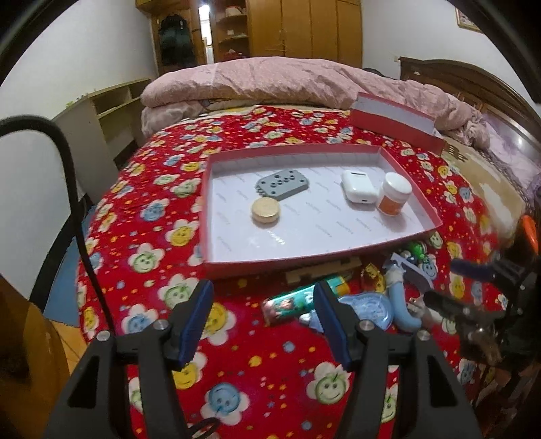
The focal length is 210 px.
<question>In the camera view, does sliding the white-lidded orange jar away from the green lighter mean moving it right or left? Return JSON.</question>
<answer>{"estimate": "right"}</answer>
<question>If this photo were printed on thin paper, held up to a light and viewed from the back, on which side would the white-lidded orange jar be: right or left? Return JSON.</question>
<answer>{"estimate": "left"}</answer>
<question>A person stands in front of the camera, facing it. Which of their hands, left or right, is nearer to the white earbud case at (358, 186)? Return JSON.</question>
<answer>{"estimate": "left"}</answer>
